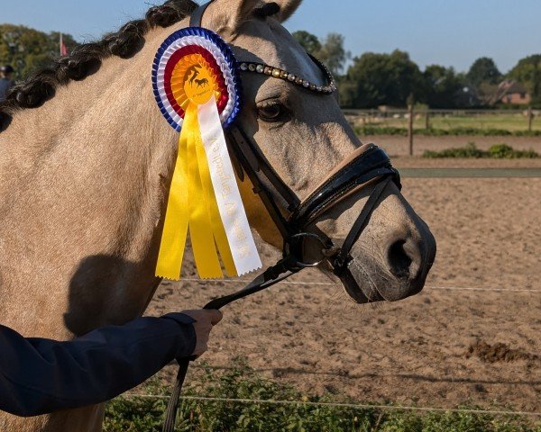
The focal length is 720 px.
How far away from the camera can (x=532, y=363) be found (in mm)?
5574

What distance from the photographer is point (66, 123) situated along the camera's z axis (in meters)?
2.24

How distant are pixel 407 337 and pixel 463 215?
5984 mm

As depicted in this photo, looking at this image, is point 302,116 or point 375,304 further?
point 375,304

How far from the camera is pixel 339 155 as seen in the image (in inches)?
82.2

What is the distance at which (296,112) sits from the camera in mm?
2096

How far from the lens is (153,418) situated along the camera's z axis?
14.0 feet

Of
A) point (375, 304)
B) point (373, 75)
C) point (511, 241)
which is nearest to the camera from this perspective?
point (375, 304)

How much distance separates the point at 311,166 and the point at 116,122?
0.60 metres

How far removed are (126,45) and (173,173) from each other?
454mm

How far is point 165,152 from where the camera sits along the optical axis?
7.05 ft

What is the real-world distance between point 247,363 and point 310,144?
355 cm

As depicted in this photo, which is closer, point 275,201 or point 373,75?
point 275,201

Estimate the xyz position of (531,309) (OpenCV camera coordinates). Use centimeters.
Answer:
(250, 90, 691)

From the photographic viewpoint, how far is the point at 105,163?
2.15 meters

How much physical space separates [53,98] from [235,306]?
4821 millimetres

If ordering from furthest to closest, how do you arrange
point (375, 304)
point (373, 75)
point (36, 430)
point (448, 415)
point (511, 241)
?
point (373, 75) → point (511, 241) → point (448, 415) → point (375, 304) → point (36, 430)

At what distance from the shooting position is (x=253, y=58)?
213 cm

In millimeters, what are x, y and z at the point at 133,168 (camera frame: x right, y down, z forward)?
(-405, -140, 2137)

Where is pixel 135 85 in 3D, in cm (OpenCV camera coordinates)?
(-41, -40, 219)

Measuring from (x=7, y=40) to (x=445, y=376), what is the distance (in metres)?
14.9

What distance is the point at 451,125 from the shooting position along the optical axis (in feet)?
125

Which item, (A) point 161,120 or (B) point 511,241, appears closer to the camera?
(A) point 161,120
